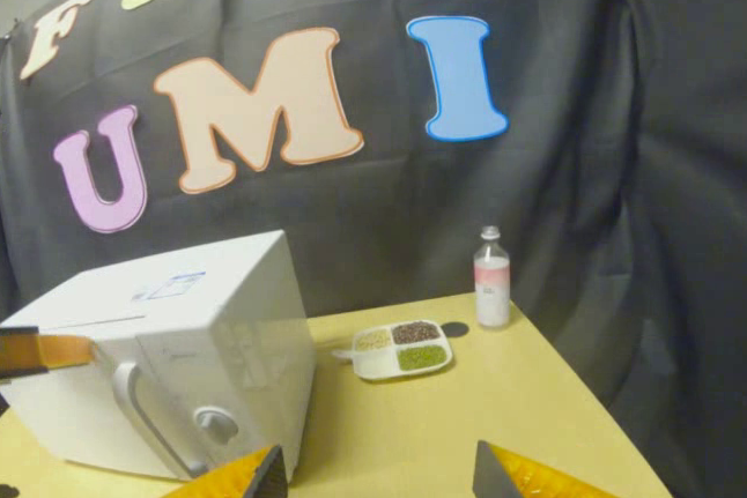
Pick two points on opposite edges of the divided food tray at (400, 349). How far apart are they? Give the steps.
Physical size ~ 17.7 cm
Edges: (343, 358), (447, 342)
Size in the image = sqrt((447 - 343)**2 + (358 - 342)**2) = 105 px
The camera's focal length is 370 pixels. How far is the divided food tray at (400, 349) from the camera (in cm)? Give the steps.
Distance = focal length * physical size / size in the image = 370 * 17.7 / 105 = 62.4 cm
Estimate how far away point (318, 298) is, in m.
0.771
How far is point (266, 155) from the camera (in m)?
0.623
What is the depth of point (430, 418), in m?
0.459
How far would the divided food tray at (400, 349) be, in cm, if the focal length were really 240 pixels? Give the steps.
Distance = focal length * physical size / size in the image = 240 * 17.7 / 105 = 40.5 cm
